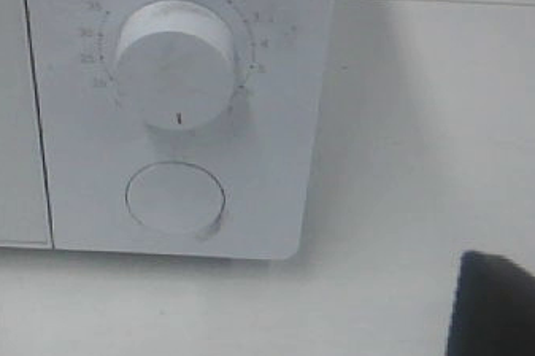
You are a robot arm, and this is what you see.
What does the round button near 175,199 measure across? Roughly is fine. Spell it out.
Three centimetres
